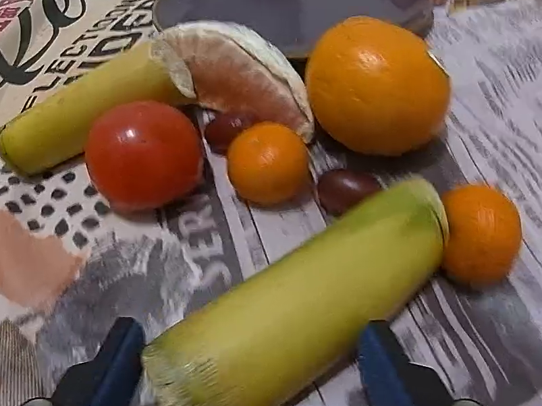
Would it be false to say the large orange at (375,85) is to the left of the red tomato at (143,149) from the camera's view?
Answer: Yes
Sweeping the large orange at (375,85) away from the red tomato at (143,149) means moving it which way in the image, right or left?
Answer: Right
